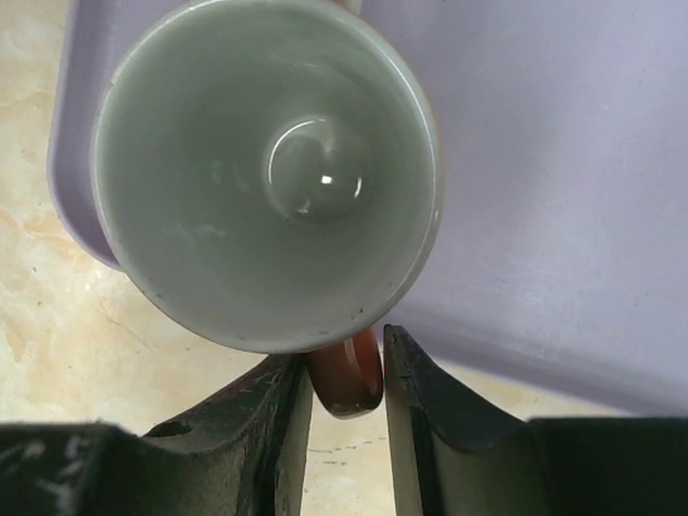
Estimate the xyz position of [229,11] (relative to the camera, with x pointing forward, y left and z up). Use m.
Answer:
(0.095, 0.022, 0.047)

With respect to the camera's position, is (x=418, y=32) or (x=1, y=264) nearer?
(x=418, y=32)

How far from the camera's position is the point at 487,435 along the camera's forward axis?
7.1 cm

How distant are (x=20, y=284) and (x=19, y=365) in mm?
36

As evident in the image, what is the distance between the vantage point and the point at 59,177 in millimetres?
180

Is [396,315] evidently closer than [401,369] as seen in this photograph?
No

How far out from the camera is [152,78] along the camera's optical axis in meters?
0.101

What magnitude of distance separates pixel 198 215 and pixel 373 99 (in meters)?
0.050

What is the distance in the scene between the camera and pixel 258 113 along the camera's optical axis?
0.136 m

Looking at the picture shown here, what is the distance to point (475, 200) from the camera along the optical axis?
6.98 inches

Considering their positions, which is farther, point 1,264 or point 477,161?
point 1,264

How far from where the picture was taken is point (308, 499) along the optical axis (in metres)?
0.208

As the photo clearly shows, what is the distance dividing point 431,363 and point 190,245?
61mm

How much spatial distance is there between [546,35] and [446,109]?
4.1 cm

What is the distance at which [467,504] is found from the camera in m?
0.053

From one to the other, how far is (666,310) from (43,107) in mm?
245

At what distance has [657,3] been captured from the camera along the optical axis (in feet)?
0.527

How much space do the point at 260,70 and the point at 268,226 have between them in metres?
0.044

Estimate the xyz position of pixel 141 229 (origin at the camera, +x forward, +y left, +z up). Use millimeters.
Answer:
(106, 43, 6)

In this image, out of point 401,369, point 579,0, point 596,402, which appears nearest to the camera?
point 401,369

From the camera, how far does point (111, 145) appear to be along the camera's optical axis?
10.0cm

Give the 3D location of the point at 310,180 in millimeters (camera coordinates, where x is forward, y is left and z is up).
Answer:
(159, 11, 25)

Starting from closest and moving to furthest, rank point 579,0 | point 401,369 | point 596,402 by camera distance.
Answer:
1. point 401,369
2. point 579,0
3. point 596,402
